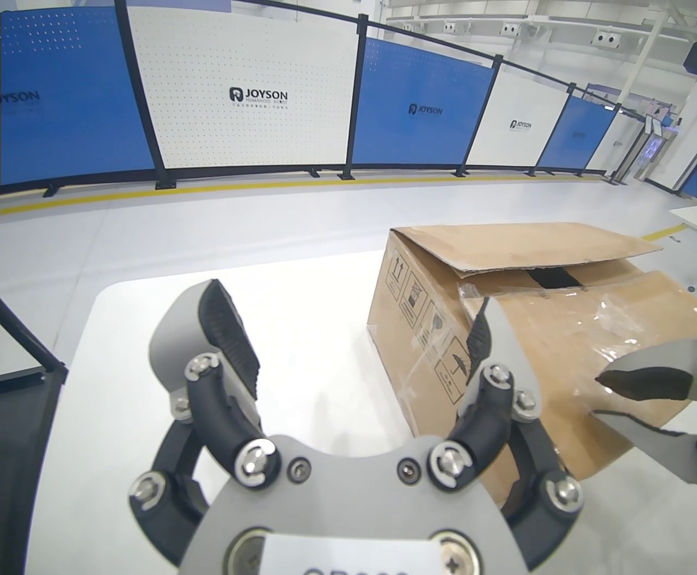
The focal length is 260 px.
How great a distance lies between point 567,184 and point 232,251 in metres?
4.27

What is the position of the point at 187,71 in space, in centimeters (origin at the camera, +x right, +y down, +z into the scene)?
(-105.6, -136.0, 152.3)

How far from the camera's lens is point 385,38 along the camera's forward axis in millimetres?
1910

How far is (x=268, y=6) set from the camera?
1.48 meters

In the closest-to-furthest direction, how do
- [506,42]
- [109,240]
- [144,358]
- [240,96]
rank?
[144,358]
[109,240]
[240,96]
[506,42]

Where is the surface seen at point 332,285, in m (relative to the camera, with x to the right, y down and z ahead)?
(-0.037, -0.004, 0.441)

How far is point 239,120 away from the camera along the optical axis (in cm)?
183.1

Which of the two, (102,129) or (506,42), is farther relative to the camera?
(506,42)

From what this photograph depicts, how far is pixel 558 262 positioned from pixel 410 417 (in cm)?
20.8

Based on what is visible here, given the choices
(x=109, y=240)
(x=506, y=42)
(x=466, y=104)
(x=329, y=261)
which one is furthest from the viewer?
(x=506, y=42)

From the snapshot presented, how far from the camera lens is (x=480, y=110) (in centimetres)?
257.0

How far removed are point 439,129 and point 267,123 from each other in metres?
1.68

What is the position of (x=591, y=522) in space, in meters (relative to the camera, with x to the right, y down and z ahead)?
(0.237, 0.236, 0.225)

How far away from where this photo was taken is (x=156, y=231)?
1.46 m

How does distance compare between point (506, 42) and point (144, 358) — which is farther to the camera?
point (506, 42)

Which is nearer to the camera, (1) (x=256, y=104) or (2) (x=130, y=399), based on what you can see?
(2) (x=130, y=399)

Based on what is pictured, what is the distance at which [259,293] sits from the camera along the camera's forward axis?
40.2cm

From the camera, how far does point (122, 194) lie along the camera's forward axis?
1708mm

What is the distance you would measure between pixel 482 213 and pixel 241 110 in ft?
6.87

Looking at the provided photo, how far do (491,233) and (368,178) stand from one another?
2465 millimetres

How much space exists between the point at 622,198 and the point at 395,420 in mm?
5204

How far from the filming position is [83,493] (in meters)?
0.20

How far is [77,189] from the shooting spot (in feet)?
5.50
